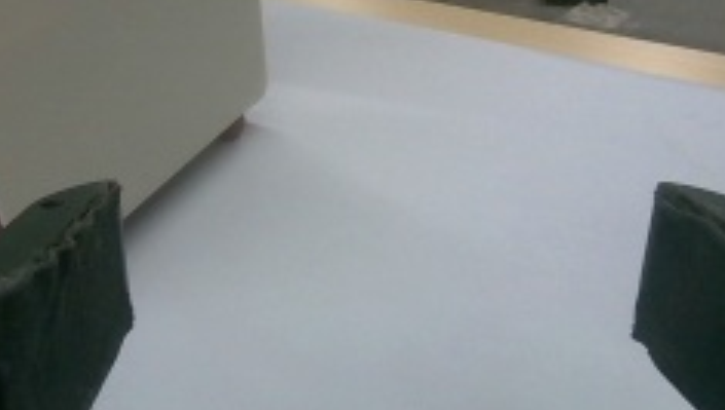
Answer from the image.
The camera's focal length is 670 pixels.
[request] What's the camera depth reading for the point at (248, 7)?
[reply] 11.4 inches
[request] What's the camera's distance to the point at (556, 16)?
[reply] 83.9 inches
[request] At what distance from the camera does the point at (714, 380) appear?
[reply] 3.4 inches
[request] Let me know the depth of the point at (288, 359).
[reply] 8.8 inches
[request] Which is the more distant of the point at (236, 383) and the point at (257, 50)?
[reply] the point at (257, 50)
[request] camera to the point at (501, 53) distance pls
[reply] 15.7 inches
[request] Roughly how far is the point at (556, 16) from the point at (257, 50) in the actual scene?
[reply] 79.1 inches
